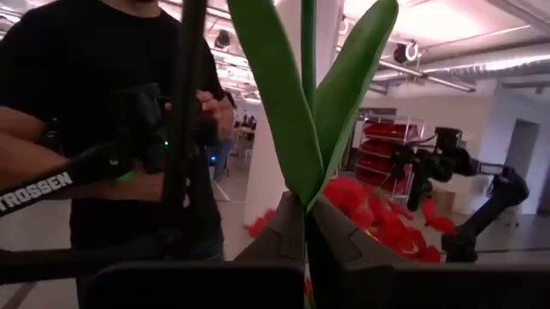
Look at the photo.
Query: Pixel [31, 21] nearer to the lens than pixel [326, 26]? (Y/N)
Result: Y.
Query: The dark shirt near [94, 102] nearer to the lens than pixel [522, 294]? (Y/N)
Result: N.
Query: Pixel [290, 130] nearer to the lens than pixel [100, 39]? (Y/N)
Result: Y.
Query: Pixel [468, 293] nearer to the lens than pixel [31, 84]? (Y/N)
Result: Y.
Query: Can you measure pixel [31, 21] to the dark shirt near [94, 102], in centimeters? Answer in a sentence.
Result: The distance separating pixel [31, 21] and the dark shirt near [94, 102] is roughly 17.7cm.
